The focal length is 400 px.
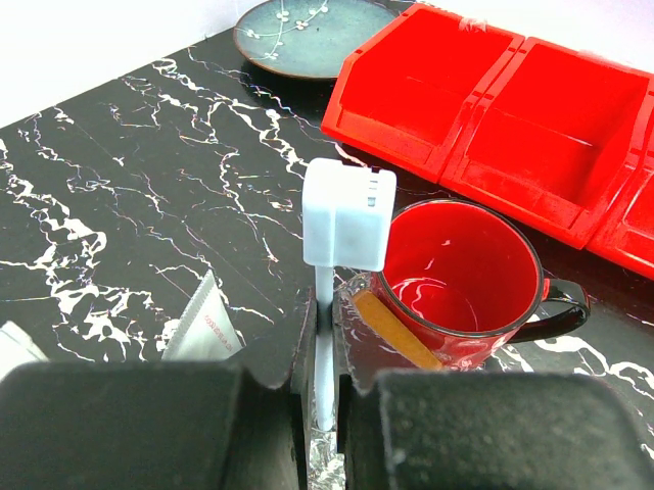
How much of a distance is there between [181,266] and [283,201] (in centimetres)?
10.3

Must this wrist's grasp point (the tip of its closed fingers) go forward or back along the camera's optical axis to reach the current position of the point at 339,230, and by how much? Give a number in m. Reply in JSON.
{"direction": "back", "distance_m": 0.053}

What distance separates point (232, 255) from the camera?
319 millimetres

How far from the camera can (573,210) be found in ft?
0.97

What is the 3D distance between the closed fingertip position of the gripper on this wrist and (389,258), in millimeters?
112

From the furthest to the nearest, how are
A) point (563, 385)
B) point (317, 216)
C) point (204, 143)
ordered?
point (204, 143) > point (317, 216) > point (563, 385)

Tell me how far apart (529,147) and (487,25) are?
129 mm

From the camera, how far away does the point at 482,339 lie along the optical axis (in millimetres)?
188

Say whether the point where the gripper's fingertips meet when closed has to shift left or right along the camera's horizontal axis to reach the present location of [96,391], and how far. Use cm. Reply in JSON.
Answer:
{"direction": "left", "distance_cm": 1.7}

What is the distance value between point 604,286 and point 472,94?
0.18 meters

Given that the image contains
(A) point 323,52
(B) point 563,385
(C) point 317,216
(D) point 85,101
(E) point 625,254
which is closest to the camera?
(B) point 563,385

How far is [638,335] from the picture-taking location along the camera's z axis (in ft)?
0.94

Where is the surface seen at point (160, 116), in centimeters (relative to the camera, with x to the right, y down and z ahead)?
(-17.9, -14.1, 42.3)

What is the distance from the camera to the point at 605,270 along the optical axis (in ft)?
1.05

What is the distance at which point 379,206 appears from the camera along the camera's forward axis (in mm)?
92

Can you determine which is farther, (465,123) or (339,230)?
(465,123)

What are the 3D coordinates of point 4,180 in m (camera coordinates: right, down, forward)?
(-0.298, -0.063, 0.362)

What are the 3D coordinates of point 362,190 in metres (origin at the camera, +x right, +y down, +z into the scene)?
(0.008, -0.014, 0.093)

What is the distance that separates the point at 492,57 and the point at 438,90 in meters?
0.07

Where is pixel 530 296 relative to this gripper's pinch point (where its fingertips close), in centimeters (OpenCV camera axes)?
(10.7, 0.5, 5.5)

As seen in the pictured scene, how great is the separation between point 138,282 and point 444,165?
25.9 centimetres

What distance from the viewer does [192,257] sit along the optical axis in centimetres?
31.7

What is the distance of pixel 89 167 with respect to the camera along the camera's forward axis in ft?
1.23

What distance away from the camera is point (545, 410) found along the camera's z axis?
32 mm

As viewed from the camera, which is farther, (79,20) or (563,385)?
(79,20)

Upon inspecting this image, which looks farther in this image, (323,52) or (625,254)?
(323,52)

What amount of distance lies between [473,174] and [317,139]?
6.40 inches
